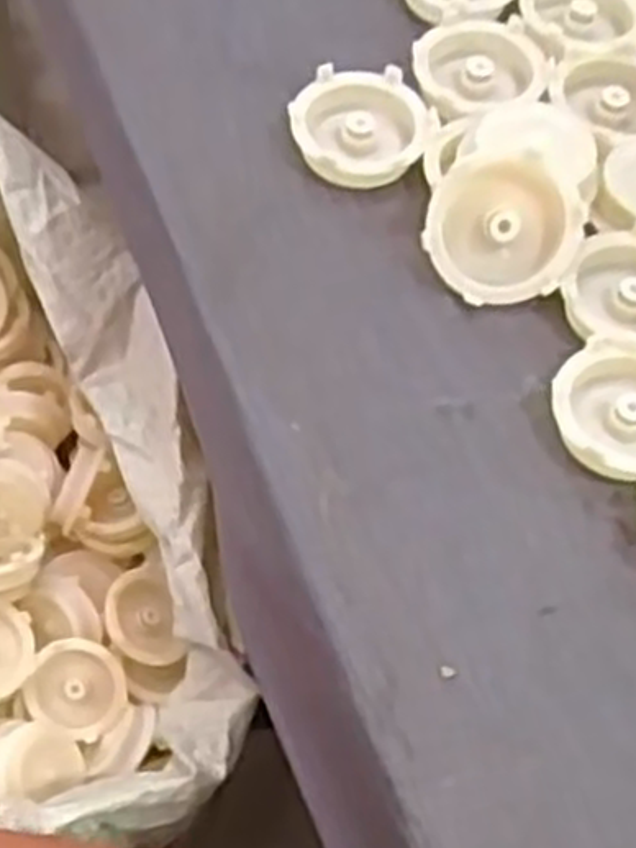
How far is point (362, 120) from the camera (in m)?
0.48
